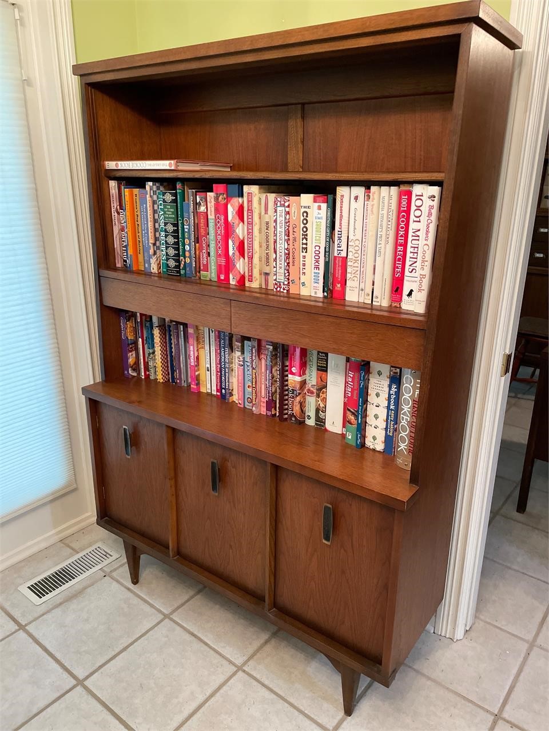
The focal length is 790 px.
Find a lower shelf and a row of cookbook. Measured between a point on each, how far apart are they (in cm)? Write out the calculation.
Lower shelf: at (263, 438), depth ~ 209.2 cm
Row of cookbook: at (285, 239), depth ~ 202.8 cm
Gap in the image plane ~ 52.4 cm
Depth gap = 209.2 - 202.8 = 6.4 cm
Distance = sqrt(gap in the image plane**2 + depth gap**2) = sqrt(52.4**2 + 6.4**2) = 52.8 cm
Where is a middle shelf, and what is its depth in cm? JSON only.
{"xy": [273, 315], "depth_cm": 201.9}
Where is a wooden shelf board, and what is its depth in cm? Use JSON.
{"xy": [285, 175], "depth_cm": 194.4}
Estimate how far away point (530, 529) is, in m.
2.885
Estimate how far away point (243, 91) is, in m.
2.202
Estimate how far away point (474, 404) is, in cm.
209.0
